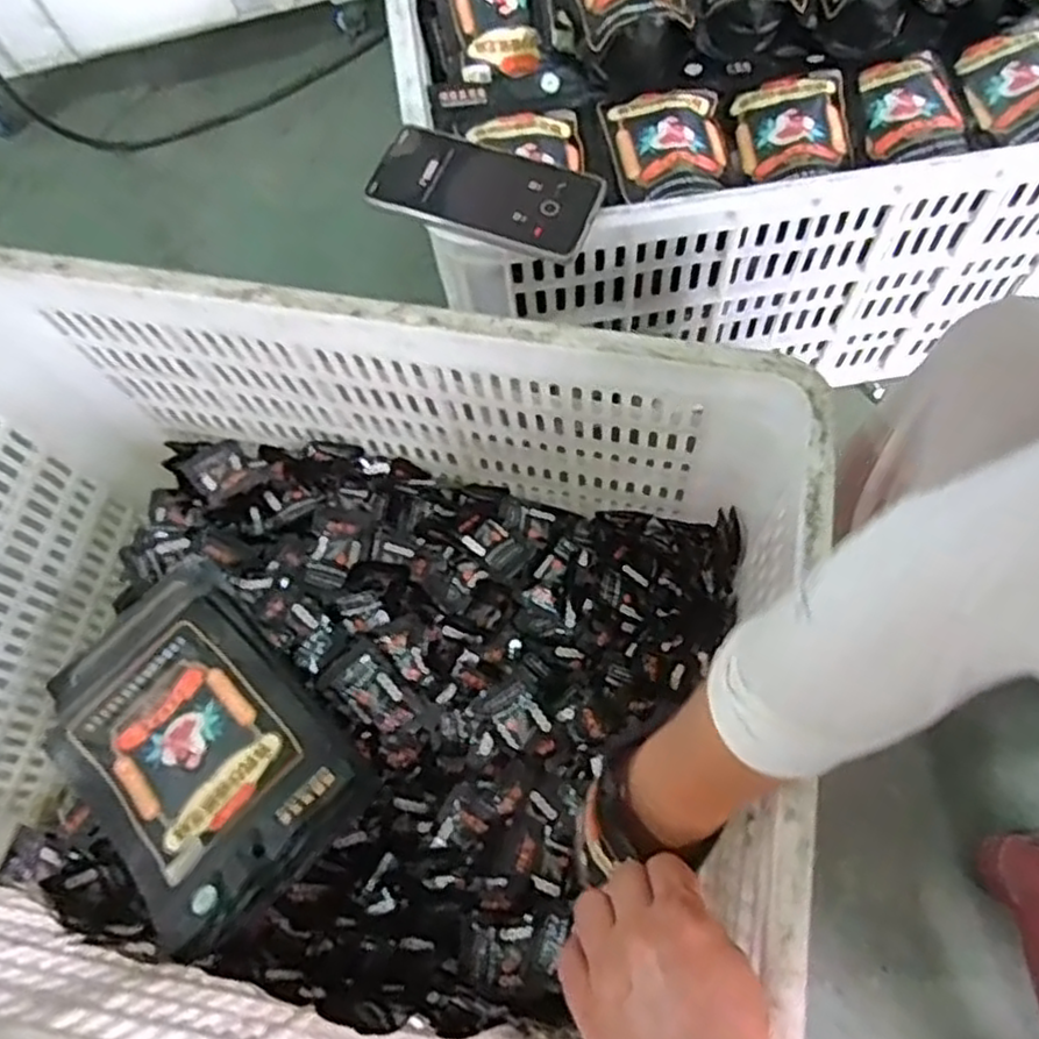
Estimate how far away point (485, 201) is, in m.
0.554
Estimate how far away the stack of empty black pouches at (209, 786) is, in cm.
53.4
